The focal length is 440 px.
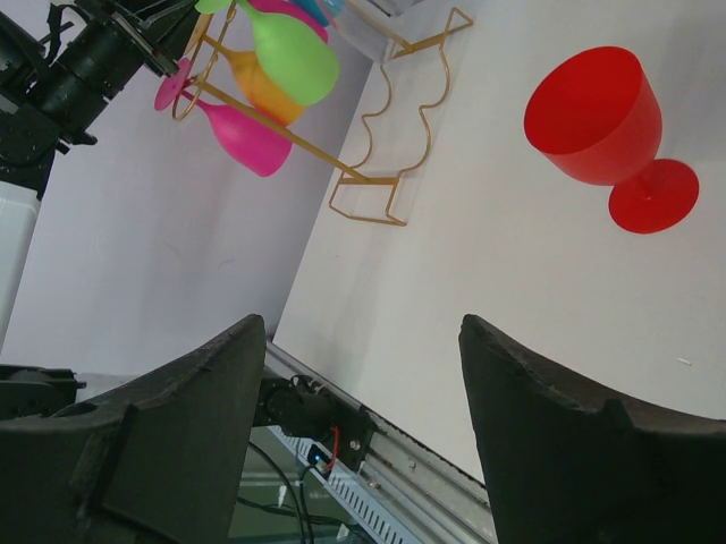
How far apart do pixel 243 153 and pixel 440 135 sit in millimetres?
291

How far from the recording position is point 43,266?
2.271 feet

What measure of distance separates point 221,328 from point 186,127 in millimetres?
380

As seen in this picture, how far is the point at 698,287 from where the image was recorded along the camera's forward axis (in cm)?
36.5

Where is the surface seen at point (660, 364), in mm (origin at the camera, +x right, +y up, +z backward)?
(247, -78, -369)

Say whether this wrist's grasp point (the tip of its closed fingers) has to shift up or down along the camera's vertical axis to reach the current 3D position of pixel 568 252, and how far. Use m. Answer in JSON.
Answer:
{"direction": "up", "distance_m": 0.037}

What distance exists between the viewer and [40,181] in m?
0.43

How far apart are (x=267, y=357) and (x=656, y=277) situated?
0.67 m

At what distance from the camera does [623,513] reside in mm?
60

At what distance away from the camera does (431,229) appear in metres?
0.63

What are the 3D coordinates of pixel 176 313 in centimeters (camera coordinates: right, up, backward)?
(-35.4, -7.7, -82.0)

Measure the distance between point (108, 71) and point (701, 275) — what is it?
22.77 inches

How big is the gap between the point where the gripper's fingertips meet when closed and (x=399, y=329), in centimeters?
47.2

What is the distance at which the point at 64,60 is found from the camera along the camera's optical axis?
0.42 m

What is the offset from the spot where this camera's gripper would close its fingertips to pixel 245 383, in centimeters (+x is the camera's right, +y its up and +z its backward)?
(-3.2, -1.4, 2.6)

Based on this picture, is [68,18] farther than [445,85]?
No

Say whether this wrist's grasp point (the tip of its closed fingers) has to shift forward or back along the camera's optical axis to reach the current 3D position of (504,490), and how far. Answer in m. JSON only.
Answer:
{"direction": "back", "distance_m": 0.046}

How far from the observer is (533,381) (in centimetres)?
8.9

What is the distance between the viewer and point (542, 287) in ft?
1.54

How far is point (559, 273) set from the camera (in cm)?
46.1

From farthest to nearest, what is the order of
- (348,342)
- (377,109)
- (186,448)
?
(377,109) > (348,342) > (186,448)

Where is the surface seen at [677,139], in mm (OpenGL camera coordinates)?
(292, 124, -412)

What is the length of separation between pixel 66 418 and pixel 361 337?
0.61m

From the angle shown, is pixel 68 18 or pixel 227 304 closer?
pixel 68 18

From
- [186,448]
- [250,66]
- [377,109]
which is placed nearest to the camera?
[186,448]

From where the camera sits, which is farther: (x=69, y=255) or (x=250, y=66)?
(x=69, y=255)

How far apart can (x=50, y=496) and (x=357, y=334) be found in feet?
2.07
